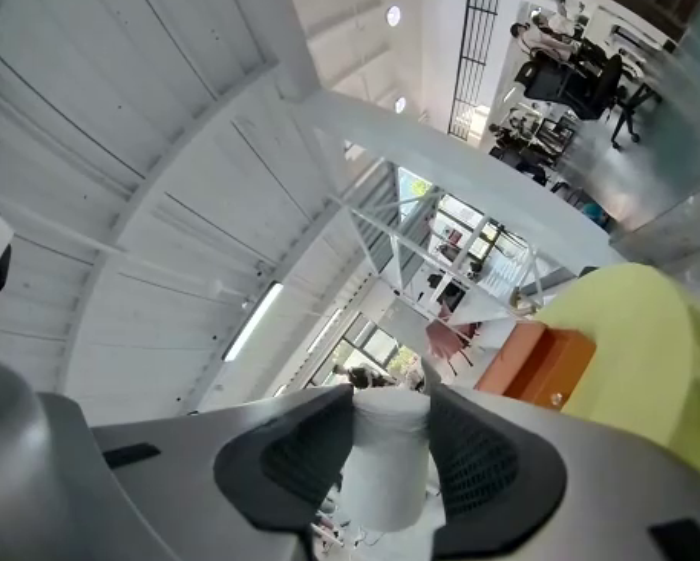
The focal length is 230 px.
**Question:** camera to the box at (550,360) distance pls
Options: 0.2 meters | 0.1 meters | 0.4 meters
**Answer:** 0.4 meters

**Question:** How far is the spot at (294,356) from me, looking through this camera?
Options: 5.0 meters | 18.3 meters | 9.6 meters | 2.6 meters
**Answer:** 5.0 meters

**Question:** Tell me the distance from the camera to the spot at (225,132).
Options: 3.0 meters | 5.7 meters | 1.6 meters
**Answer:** 1.6 meters

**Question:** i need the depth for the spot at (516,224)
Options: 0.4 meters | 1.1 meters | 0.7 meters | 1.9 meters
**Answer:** 1.1 meters

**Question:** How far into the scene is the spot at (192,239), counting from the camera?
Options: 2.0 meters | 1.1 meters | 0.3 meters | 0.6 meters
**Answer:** 2.0 meters

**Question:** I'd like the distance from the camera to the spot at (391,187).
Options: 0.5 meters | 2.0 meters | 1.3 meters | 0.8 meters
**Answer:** 2.0 meters

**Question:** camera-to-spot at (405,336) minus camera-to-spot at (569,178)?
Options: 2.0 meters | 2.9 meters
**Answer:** 2.9 meters

